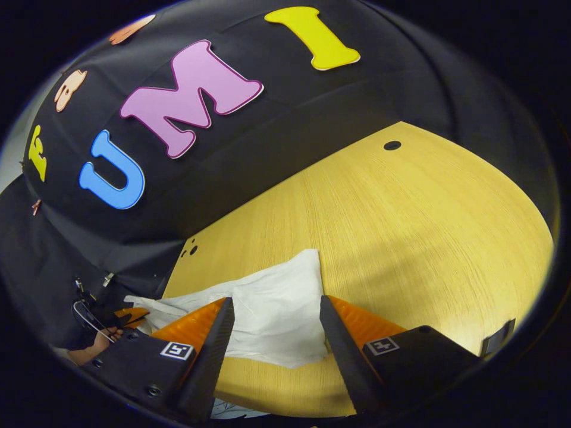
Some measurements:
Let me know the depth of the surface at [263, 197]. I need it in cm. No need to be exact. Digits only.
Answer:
71
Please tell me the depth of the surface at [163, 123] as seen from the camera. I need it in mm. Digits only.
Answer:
434
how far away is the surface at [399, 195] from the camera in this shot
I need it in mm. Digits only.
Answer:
350
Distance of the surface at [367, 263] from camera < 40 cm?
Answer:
Yes.
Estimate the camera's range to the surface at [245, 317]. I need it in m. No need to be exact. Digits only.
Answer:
0.32
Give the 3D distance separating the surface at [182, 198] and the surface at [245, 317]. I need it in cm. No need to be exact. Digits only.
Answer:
53
